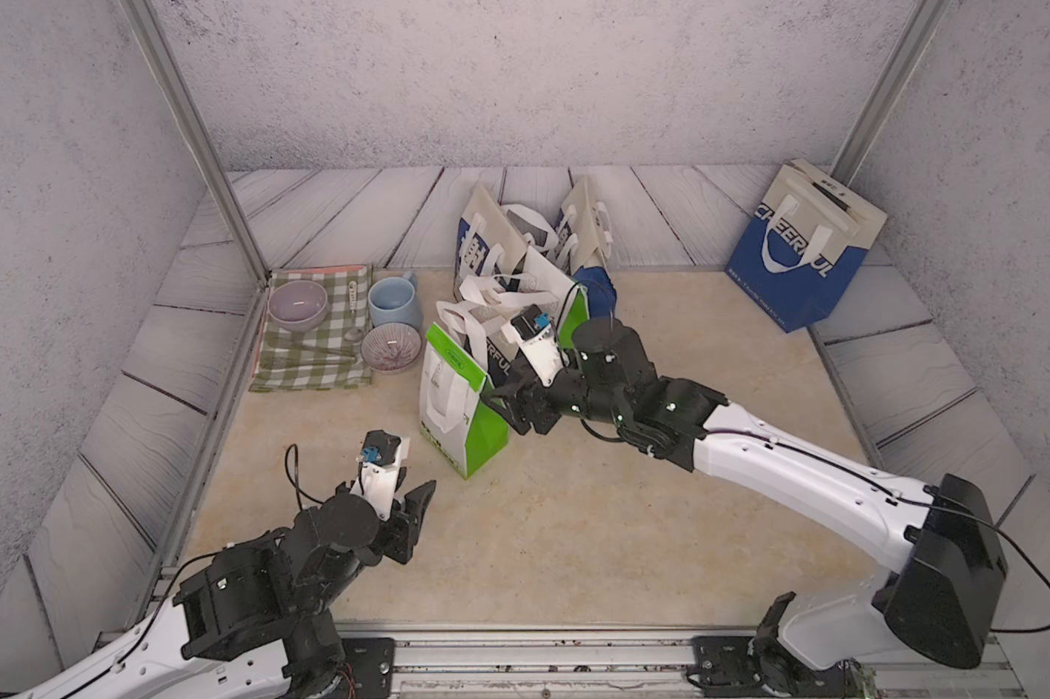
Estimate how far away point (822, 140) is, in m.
1.036
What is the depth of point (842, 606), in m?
0.547
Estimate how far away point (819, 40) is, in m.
0.899
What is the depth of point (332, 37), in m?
0.895
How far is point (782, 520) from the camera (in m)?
0.882
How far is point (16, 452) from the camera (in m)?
0.630
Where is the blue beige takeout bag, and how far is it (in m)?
(809, 231), 0.996 m
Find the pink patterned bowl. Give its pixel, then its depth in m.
(393, 346), 1.085 m
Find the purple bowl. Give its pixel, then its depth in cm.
(298, 306), 113.0 cm
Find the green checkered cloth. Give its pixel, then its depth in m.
(330, 353), 1.090 m
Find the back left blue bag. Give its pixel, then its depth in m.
(487, 242), 1.020 m
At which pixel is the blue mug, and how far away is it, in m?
(392, 298), 1.124 m
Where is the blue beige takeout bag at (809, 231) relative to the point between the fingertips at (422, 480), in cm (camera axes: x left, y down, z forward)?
-65.1, -35.8, 28.6
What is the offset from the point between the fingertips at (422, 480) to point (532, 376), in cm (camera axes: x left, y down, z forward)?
-13.6, -13.8, -4.8
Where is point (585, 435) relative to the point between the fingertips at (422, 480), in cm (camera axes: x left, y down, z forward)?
-20.3, -6.1, -1.7
